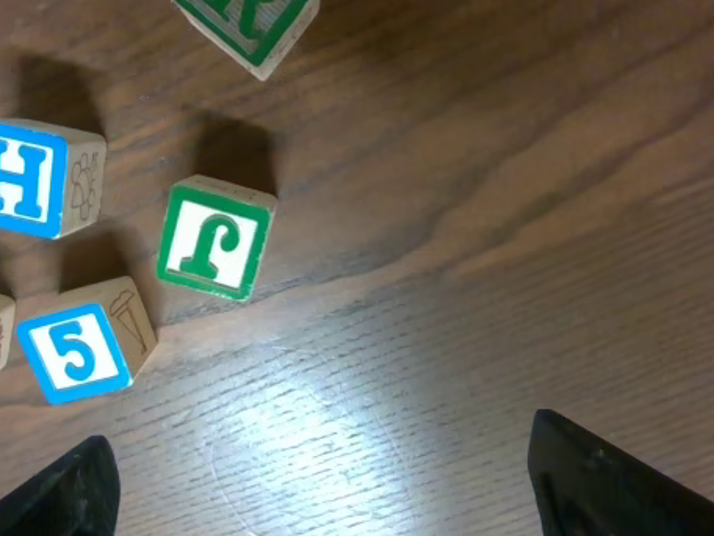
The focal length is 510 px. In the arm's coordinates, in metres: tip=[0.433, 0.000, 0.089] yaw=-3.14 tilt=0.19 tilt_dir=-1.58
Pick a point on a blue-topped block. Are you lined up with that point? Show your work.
Blue-topped block: at (32, 162)
Where the gripper would land: (307, 312)
Gap right in the image ≈ -0.079 m
Gap up in the image ≈ 0.054 m
Image right, in the arm's axes = (cos(yaw), sin(yaw)) = (cos(-3.14), sin(-3.14)) = (-1.000, -0.002)
Image up, in the arm's axes = (-sin(yaw), cos(yaw)) = (0.002, -1.000)
Move = gap right × image right + gap up × image up = -0.079 × (-1.000, -0.002) + 0.054 × (0.002, -1.000) = (0.079, -0.054) m
Target = tip + move = (0.433, 0.000) + (0.079, -0.054) = (0.512, -0.054) m
Length of the move = √(0.079² + (-0.054)²) = 0.096 m
Lined up (within 0.02 m)? 0.096 ≥ 0.02, so no
